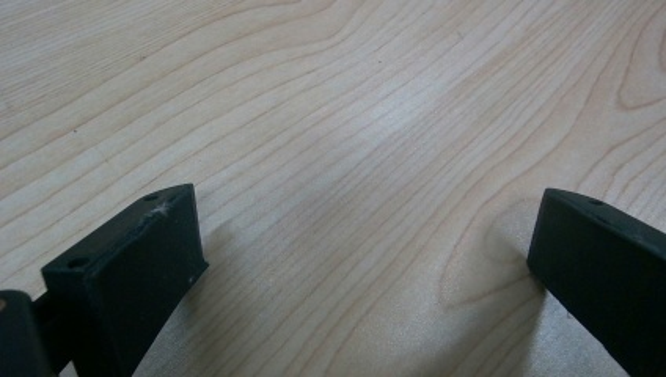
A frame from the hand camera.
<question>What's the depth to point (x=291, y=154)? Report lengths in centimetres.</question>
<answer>Roughly 11 cm.</answer>
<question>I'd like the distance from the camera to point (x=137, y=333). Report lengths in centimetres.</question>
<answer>6 cm from the camera.</answer>
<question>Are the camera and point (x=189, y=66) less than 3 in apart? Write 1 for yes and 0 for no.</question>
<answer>0</answer>
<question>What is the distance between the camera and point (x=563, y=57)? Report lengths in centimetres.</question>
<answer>Approximately 13 cm.</answer>
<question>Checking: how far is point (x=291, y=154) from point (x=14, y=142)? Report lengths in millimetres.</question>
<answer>Just about 93 mm.</answer>
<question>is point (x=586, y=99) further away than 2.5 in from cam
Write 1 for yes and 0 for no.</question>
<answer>1</answer>
